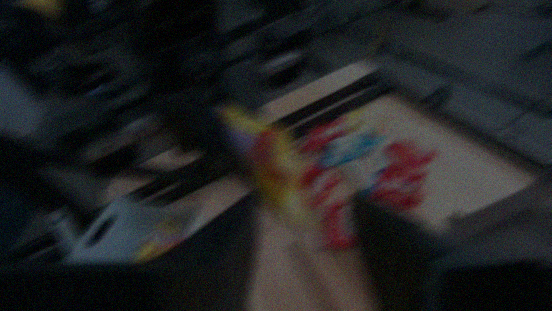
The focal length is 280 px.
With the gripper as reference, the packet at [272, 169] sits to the left.
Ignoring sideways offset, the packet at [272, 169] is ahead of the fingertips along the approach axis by 1.2in.
